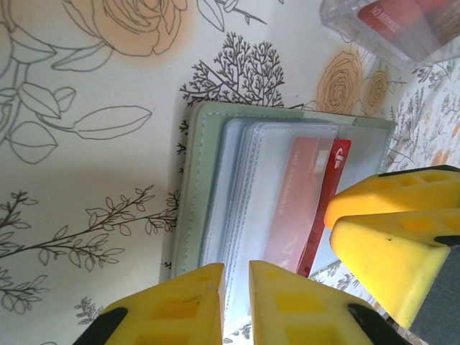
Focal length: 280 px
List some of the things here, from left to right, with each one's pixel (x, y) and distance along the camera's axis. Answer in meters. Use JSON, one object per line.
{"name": "green card holder", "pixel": [370, 138], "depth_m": 0.166}
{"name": "clear plastic box", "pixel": [405, 34], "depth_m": 0.132}

